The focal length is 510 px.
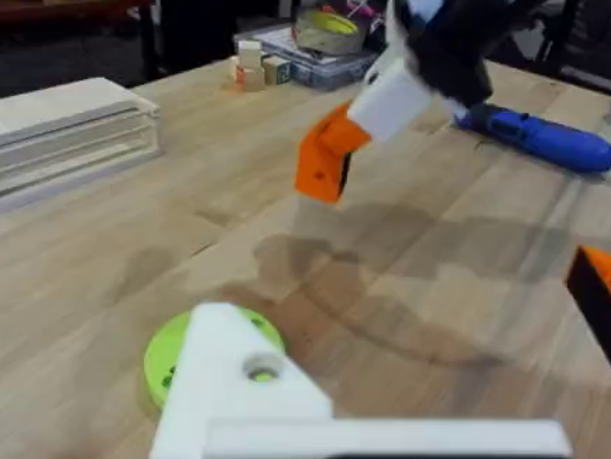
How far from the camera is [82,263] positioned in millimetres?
420

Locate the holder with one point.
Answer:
(170, 348)

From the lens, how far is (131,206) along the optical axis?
486 mm

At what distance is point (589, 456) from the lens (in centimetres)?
30.8

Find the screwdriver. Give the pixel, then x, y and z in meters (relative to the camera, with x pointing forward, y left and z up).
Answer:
(542,136), at (0.617, -0.290, 0.114)

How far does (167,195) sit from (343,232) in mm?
175

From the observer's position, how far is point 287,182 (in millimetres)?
541

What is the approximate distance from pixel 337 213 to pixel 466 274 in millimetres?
136

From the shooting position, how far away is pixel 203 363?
11.7 centimetres

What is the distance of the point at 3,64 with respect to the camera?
9.809ft

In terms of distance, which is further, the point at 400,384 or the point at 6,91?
the point at 6,91

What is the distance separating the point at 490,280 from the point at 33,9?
1345mm

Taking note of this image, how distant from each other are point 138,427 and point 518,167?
19.96 inches

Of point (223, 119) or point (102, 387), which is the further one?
point (223, 119)

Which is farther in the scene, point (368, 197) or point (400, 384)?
point (368, 197)

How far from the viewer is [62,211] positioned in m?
0.47

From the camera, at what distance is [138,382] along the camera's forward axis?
13.10 inches

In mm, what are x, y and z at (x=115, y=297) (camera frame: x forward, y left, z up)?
(392, 142, -51)

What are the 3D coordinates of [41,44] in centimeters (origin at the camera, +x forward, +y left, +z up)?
(329.4, 162.6, 114.0)
